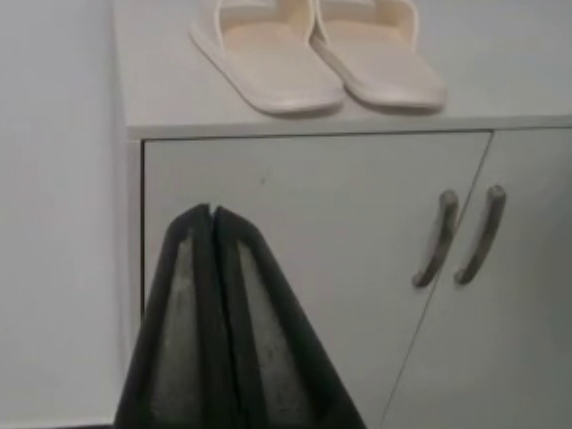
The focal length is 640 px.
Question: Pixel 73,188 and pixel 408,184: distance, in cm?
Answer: About 35.7 centimetres

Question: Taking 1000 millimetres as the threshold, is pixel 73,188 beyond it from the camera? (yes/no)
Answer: No

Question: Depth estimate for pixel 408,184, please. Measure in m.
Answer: About 0.434 metres

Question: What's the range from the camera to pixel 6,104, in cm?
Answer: About 57.0 centimetres

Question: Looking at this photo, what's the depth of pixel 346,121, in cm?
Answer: About 39.3 centimetres

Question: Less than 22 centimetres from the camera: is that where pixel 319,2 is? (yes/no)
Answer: No

